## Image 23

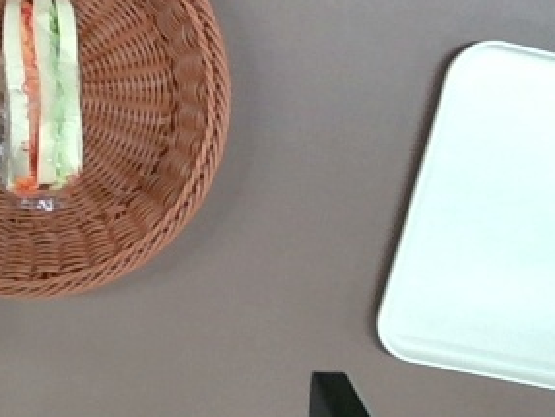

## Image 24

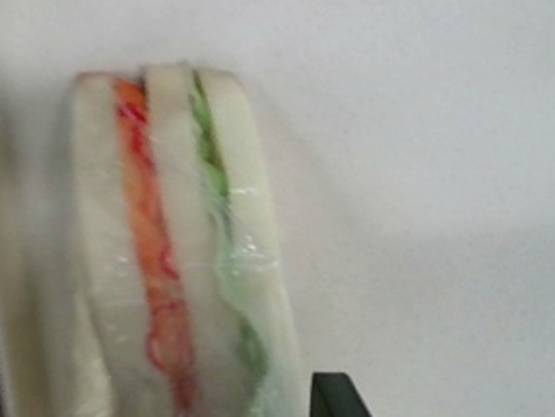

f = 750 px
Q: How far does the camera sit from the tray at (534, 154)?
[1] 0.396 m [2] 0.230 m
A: [2]
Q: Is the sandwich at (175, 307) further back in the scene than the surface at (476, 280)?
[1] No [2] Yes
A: [1]
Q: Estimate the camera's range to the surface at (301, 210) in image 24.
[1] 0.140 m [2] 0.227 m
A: [2]
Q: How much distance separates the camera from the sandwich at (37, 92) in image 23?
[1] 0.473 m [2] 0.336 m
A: [1]
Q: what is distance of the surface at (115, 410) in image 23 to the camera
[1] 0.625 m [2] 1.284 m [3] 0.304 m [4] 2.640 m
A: [1]
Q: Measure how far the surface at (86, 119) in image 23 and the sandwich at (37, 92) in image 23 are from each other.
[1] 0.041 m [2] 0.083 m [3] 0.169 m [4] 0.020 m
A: [2]
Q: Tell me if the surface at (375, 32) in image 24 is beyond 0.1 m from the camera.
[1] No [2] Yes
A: [2]
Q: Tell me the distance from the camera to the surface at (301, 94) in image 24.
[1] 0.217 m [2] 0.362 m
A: [1]
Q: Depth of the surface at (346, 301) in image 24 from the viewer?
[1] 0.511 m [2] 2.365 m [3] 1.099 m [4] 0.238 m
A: [4]
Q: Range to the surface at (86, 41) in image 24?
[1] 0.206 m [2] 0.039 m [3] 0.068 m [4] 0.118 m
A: [1]
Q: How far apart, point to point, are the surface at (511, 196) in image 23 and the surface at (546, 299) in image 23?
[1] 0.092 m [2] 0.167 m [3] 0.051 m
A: [1]
